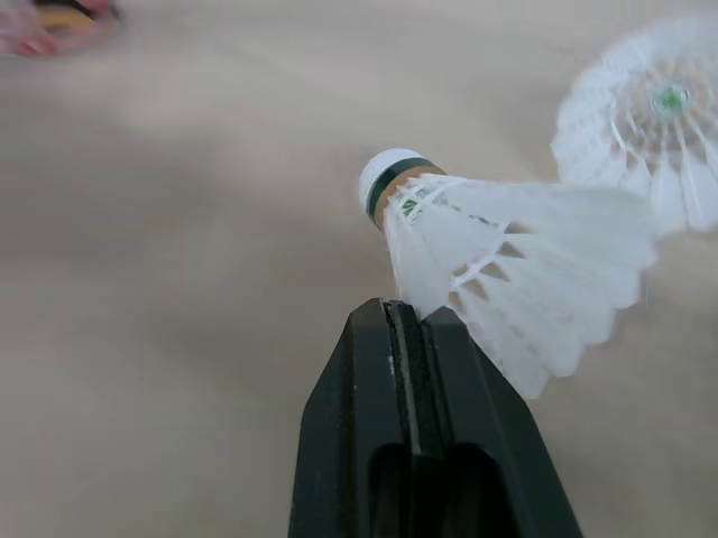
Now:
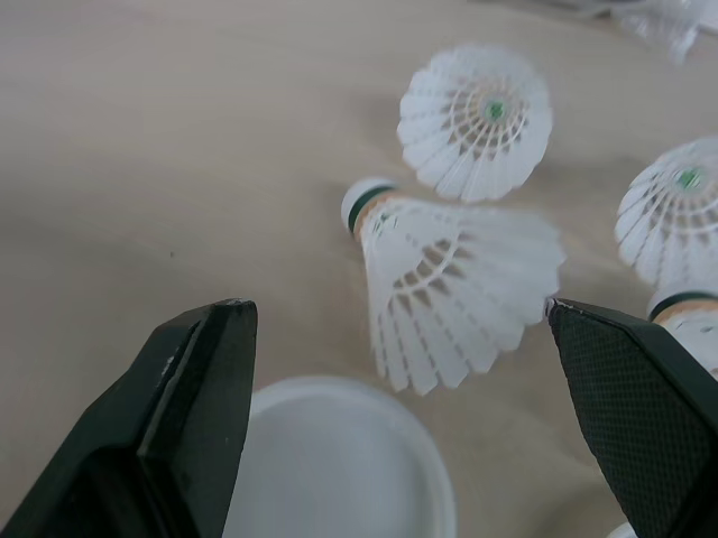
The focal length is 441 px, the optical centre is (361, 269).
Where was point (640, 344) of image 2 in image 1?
on the gripper
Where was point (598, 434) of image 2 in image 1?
on the gripper
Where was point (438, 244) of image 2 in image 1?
moved
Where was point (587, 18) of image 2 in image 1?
out of view
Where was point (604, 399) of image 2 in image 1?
on the gripper
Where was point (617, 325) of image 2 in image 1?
on the gripper
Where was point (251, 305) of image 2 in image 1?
on the gripper
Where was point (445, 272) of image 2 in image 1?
moved
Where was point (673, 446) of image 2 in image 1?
on the gripper
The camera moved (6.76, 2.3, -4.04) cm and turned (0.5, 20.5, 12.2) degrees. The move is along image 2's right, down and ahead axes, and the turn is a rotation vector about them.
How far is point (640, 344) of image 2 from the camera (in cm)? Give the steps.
Same point in image 1: it moves with the camera, so can't triangulate
Estimated depth ~ 7.0 cm
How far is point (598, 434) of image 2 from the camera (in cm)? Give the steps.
Same point in image 1: it moves with the camera, so can't triangulate
Estimated depth ~ 8.1 cm
